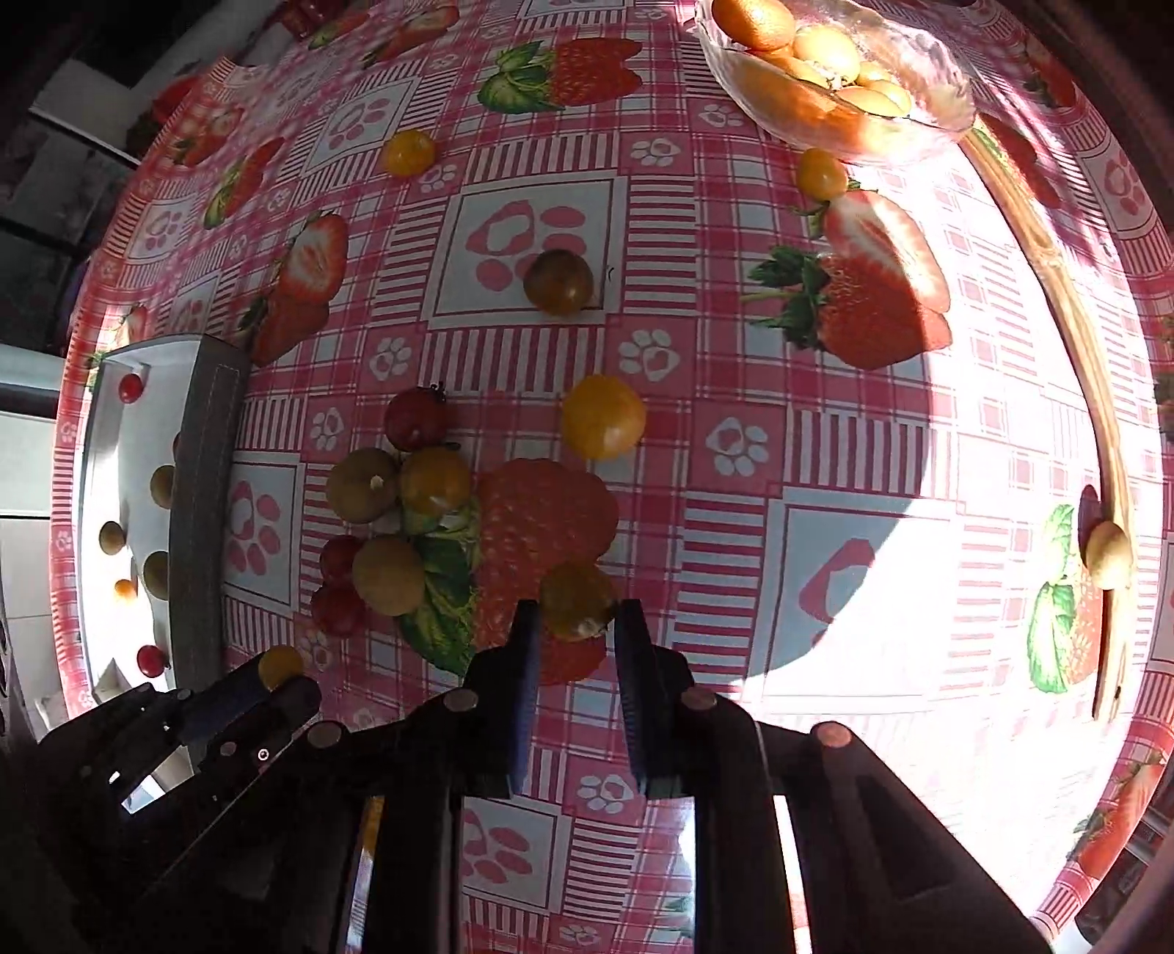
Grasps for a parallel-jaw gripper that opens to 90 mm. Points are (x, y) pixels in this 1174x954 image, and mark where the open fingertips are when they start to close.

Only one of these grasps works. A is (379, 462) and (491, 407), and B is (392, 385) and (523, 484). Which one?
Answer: B

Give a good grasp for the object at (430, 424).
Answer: [[401, 352], [486, 575]]

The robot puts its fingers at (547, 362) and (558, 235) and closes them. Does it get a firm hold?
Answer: Yes

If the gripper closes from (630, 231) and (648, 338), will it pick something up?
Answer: No

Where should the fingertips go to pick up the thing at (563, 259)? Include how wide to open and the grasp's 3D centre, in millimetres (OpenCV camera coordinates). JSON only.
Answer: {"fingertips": [[504, 323], [622, 265]], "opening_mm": 44, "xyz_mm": [-4, -69, 138]}

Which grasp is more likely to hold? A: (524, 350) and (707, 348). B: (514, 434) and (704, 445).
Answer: B

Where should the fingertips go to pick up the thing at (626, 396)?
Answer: [[544, 470], [670, 382]]

